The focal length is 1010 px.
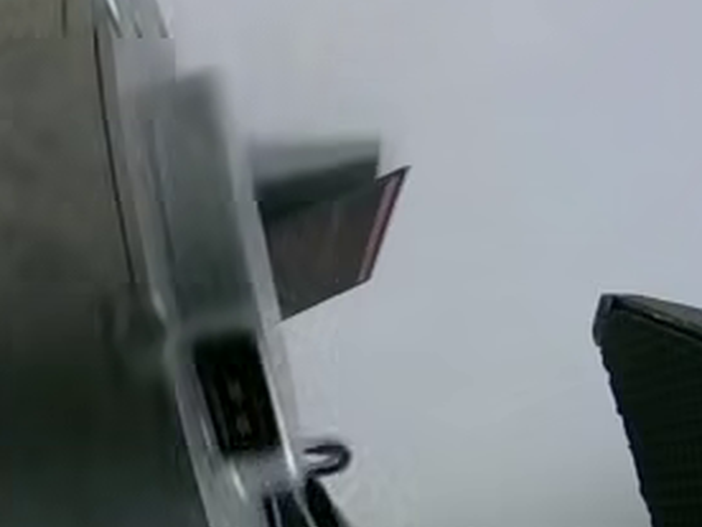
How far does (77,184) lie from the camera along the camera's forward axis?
8.4 cm

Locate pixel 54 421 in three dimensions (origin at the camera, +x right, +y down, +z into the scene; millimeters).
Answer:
(-25, 14, 84)

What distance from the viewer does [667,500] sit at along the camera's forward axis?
3.80 inches

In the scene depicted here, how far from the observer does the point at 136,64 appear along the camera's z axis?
0.304 feet

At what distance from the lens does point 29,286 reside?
0.083 meters

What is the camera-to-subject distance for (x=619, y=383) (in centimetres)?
10.6

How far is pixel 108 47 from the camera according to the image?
87 mm

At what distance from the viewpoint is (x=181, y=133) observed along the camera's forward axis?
0.313 feet

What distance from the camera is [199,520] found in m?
0.088

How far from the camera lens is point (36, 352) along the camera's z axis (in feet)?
0.273
